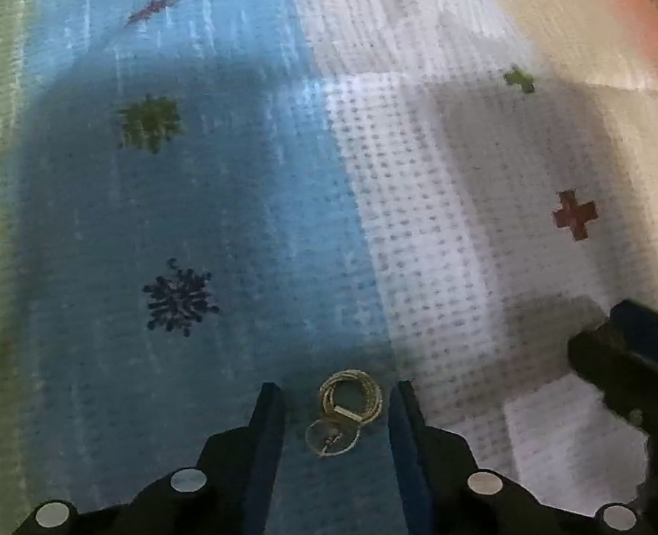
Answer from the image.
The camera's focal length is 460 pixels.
Looking at the spot at (240, 46) and the gold earring near (345, 413), the camera sits closer to the gold earring near (345, 413).
Looking at the spot at (465, 141) and the spot at (461, 428), the camera sits closer to the spot at (461, 428).
Looking at the spot at (140, 114) and the spot at (49, 438), the camera sits closer to the spot at (49, 438).
The image puts the striped cloth near (195, 110) at a depth of 13.9 cm.
Straight-line distance, the spot at (465, 141) to the striped cloth near (195, 110): 9.3 cm.
